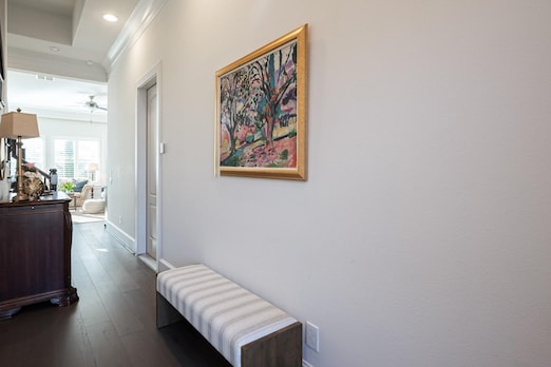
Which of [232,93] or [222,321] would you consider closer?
[222,321]

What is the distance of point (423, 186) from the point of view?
42.8 inches

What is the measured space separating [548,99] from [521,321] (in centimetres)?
63

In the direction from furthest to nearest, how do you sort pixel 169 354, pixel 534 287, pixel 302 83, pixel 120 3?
pixel 120 3, pixel 169 354, pixel 302 83, pixel 534 287

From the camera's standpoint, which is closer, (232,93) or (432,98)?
(432,98)

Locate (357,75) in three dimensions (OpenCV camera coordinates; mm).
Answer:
(357, -471, 1298)

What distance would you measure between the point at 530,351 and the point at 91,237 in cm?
598

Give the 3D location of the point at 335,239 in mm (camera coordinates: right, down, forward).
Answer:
(283, 262, 1440)

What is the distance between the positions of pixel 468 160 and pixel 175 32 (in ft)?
9.81

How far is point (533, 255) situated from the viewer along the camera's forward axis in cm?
84

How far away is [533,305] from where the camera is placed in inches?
33.6

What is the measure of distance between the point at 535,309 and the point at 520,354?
0.15 metres

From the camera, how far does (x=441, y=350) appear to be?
3.53 ft

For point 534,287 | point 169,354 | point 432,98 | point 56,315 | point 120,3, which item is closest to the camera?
point 534,287

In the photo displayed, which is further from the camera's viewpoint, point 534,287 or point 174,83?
point 174,83

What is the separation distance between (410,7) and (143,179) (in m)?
3.89

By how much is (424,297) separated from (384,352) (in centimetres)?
32

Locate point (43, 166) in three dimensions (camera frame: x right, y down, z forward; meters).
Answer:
(-7.43, -0.58, 10.16)

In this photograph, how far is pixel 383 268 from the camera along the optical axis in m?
1.24

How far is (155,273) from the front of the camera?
362 cm

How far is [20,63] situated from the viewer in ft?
16.4

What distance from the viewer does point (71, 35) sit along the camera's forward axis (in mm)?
4617

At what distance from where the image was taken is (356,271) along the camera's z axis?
1.35 meters
